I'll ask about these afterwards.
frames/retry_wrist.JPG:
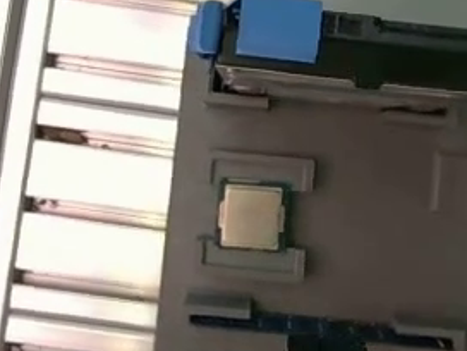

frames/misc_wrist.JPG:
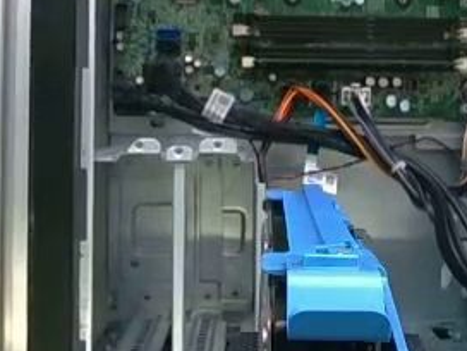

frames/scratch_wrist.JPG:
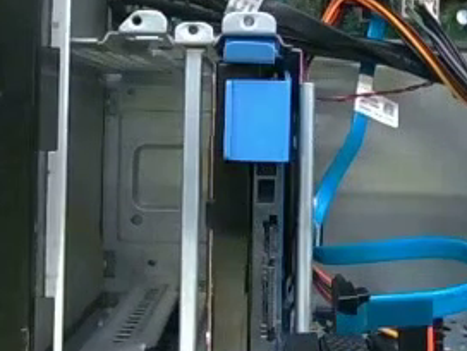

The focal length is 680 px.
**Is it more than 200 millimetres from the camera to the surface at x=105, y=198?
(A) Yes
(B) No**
(A) Yes

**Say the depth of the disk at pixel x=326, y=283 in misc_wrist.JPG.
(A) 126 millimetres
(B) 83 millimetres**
(A) 126 millimetres

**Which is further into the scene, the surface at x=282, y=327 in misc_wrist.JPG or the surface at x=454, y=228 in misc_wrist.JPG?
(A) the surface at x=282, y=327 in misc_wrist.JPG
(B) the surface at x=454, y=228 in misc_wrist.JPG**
(B) the surface at x=454, y=228 in misc_wrist.JPG

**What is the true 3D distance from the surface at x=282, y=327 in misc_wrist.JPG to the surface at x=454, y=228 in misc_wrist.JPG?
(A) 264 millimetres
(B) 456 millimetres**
(A) 264 millimetres

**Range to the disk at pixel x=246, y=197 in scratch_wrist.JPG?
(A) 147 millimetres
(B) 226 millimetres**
(B) 226 millimetres

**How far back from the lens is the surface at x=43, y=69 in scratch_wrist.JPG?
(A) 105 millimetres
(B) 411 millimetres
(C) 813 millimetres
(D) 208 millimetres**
(D) 208 millimetres

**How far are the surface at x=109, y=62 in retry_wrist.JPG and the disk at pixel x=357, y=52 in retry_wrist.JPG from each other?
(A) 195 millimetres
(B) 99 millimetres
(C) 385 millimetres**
(A) 195 millimetres

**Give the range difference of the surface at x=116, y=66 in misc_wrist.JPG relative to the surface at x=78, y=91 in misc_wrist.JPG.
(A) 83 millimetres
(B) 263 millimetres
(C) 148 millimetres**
(C) 148 millimetres

